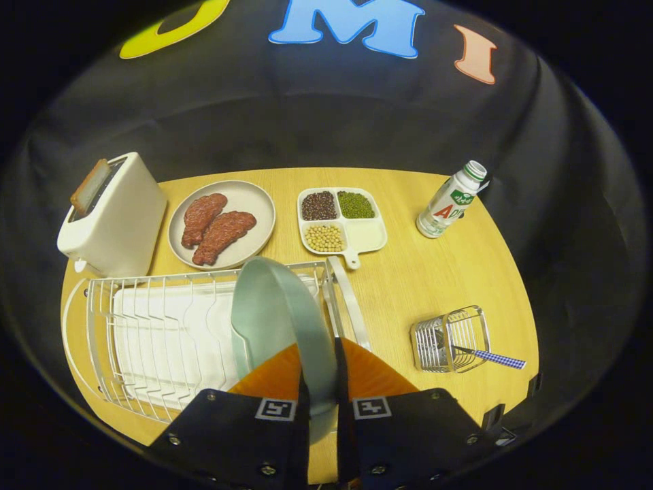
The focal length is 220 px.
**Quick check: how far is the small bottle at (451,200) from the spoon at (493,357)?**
roughly 291 millimetres

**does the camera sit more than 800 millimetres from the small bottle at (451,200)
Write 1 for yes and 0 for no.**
0

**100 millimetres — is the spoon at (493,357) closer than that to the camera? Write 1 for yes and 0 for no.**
0

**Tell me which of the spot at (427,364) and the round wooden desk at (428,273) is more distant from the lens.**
The round wooden desk at (428,273) sits farther back.

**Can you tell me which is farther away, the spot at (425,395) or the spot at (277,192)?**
That's the spot at (277,192).

